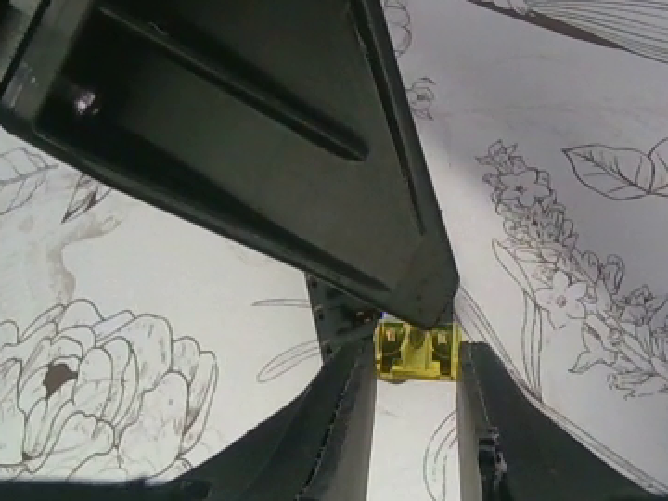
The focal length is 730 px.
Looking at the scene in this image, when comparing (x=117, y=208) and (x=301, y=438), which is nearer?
(x=301, y=438)

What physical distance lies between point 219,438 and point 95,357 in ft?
0.24

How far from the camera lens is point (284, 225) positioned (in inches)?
5.32

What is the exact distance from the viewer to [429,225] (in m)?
0.14

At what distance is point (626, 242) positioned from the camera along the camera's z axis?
27.6cm

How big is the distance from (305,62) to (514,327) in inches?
6.86

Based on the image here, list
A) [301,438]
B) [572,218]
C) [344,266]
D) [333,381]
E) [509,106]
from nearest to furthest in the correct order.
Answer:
[301,438] < [333,381] < [344,266] < [572,218] < [509,106]

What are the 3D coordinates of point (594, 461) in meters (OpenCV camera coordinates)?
(0.031, 0.025, 0.084)

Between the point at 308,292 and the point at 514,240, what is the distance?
8.7 centimetres

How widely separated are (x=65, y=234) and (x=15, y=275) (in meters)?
0.03

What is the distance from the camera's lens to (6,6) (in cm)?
11.4

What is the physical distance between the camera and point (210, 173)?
0.13 meters

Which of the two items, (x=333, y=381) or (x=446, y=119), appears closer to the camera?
(x=333, y=381)

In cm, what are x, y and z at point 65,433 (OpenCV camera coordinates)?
(-10.9, 7.5, 31.1)

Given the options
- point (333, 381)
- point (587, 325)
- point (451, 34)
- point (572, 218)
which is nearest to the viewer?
point (333, 381)

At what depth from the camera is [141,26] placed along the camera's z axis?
0.12 meters

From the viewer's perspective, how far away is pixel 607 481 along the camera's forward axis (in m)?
0.08

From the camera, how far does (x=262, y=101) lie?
0.424ft

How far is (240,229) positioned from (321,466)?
0.06m

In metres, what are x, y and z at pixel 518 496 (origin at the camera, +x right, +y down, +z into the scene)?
(0.018, 0.025, 0.071)

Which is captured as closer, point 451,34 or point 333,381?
point 333,381

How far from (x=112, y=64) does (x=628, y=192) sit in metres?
0.22

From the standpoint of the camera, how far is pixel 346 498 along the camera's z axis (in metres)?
0.09
